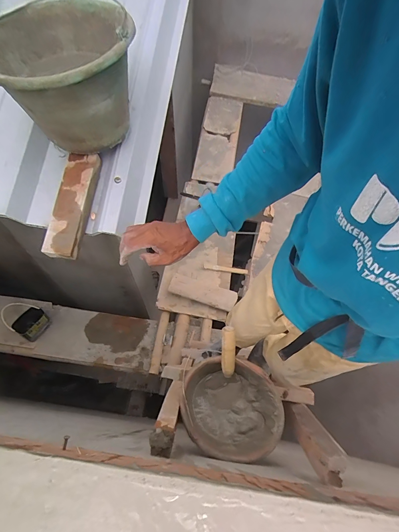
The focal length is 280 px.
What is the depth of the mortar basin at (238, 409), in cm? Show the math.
Endpoints: (237, 359), (237, 462)
Real size ≈ 27.0 cm
Apparent size = 462 - 359 = 103 px
Distance = focal length · real size / apparent size = 280 · 27.0 / 103 = 73.4 cm
